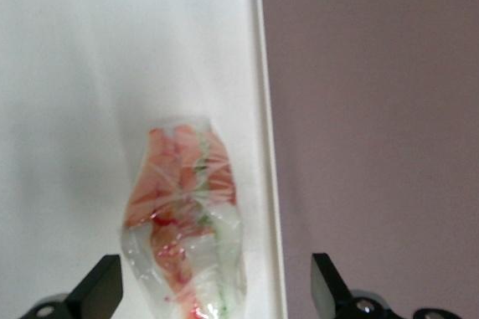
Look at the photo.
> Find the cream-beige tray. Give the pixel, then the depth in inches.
(69, 45), 8.7in
